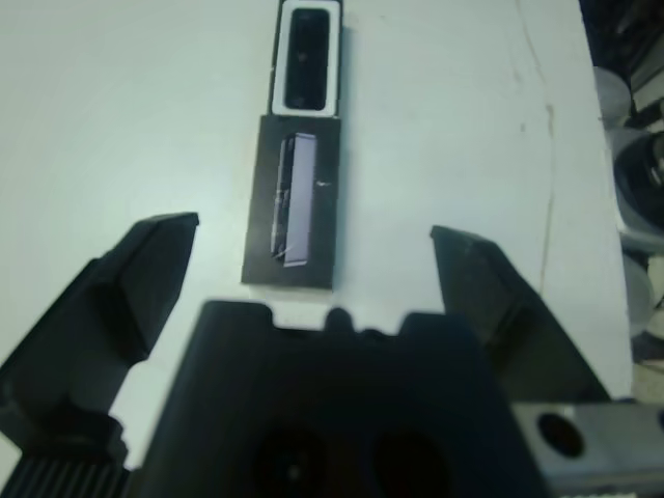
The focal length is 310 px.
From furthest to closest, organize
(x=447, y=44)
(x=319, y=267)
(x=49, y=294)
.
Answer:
(x=447, y=44) > (x=49, y=294) > (x=319, y=267)

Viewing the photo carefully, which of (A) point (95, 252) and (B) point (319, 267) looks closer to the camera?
(B) point (319, 267)

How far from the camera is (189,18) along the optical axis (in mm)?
252

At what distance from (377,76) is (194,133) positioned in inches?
5.68

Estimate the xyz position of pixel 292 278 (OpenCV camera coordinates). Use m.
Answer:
(-0.012, 0.016, 0.173)

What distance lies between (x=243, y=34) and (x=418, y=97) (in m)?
0.149

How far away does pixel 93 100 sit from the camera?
0.774 ft

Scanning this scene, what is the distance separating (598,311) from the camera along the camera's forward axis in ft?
0.627

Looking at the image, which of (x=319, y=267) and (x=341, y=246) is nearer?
(x=319, y=267)

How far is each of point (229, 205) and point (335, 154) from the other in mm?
81

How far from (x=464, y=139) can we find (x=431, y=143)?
0.024 metres

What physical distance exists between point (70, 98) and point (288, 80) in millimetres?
177

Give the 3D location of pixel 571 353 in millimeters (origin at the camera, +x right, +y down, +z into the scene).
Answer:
(51, 21, 60)

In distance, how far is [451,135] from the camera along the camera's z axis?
0.221m

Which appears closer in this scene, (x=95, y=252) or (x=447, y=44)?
(x=95, y=252)

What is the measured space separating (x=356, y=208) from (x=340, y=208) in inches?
0.42

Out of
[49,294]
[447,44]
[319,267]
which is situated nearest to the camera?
[319,267]

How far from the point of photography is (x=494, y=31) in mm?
241

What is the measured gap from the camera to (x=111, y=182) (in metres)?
0.219

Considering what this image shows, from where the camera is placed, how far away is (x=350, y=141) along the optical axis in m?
0.222

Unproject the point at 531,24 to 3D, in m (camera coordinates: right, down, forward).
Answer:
(0.177, -0.184, 0.242)

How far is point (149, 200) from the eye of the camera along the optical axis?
215mm

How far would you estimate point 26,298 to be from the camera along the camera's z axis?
201 millimetres
